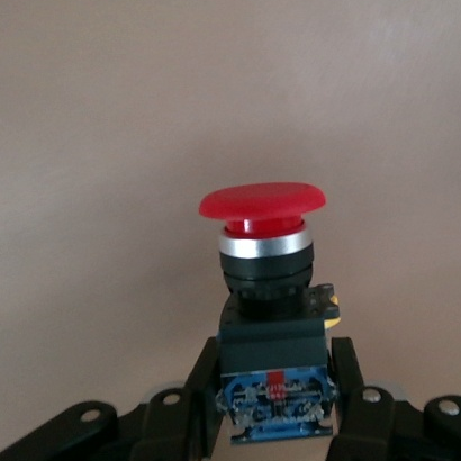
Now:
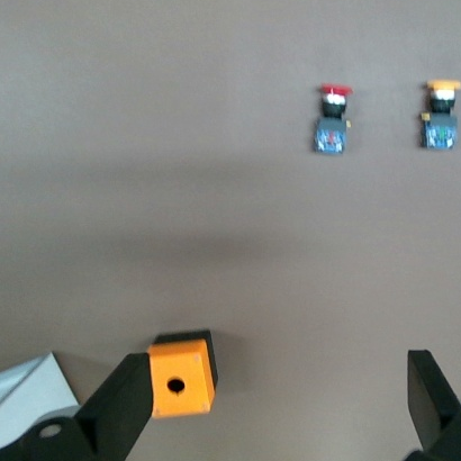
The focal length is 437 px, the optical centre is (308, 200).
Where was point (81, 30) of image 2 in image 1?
[58, 112]
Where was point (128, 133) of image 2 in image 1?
[180, 223]
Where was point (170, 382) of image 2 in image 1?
out of view
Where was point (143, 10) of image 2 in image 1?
[128, 45]
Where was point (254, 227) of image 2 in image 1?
[401, 278]
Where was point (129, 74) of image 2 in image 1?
[148, 143]
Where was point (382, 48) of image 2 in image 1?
out of view
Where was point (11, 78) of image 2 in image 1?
out of view
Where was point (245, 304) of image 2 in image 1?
[427, 381]
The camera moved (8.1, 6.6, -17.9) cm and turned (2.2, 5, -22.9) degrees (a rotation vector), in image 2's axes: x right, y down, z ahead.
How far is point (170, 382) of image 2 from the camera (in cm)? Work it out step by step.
In image 1: out of view, so can't triangulate
Depth by eye ≈ 52.5 cm
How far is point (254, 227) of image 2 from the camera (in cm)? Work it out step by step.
In image 1: (401, 278)
Lens distortion: small
Without the rotation = (401, 278) rotated by (-2.2, -5, 22.9) degrees = (323, 317)
Shift in y = 317 - 227 = 90 px
Pixels from centre = 317 - 200 = 117 px
Depth = (focal length * move down - pixels from centre * move ahead) / shift = (437 * 6.6 - 117 * (-17.9)) / 90 = (2884.2 - (-2094.3)) / 90 = 4978.5 / 90 = 55.3 cm
